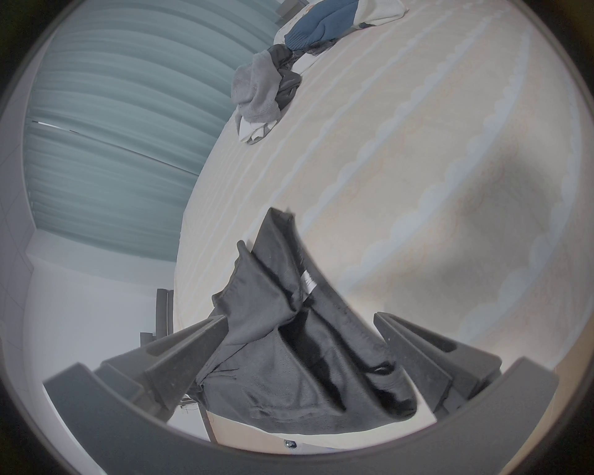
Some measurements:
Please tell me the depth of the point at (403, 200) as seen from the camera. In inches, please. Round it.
about 4 inches
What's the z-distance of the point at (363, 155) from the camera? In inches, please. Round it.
about 5 inches
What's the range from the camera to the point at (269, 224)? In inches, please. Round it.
about 7 inches
